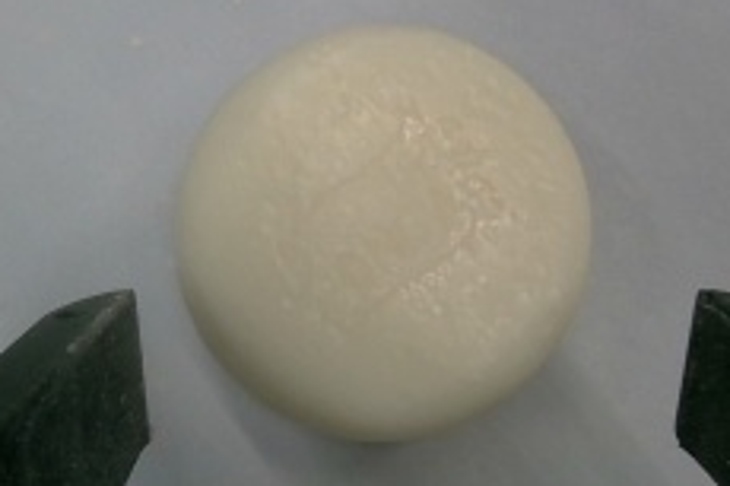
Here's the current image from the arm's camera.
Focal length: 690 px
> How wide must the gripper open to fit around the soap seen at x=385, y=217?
6.2 cm
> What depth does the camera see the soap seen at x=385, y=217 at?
9.9 cm
